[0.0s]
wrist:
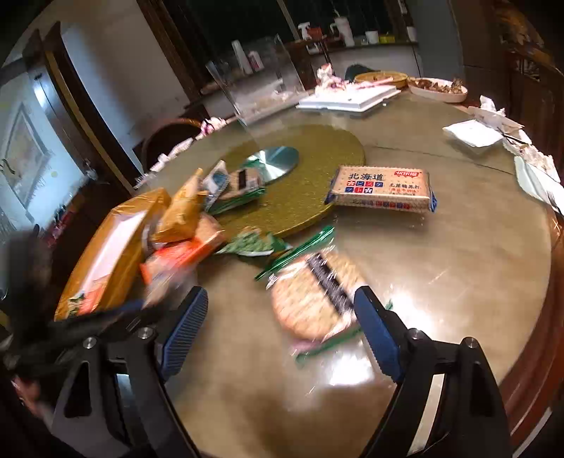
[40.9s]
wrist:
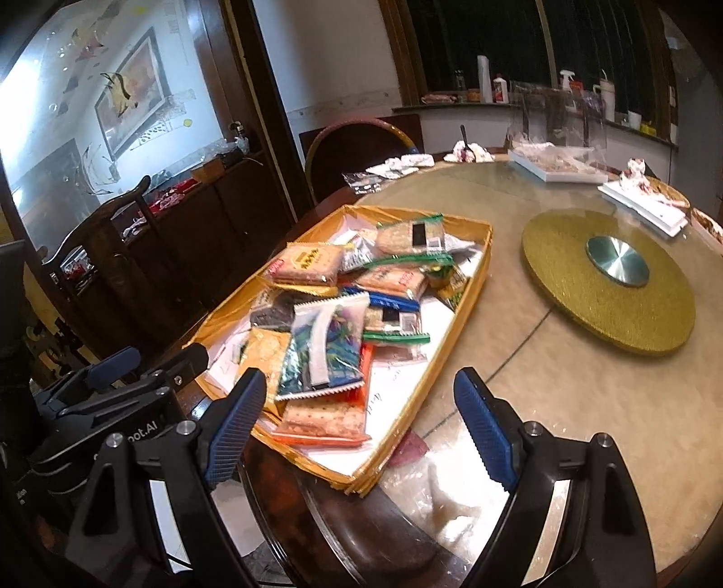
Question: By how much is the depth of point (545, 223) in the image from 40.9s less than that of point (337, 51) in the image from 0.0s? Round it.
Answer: 28 in

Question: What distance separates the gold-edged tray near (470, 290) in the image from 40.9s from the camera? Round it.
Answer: around 9 in

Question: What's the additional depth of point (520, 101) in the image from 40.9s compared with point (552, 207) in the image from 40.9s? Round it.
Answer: around 25 in

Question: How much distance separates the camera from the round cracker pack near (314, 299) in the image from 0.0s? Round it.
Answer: around 6 in

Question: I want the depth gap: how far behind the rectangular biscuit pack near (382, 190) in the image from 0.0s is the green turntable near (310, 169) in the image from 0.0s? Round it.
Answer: around 5 in

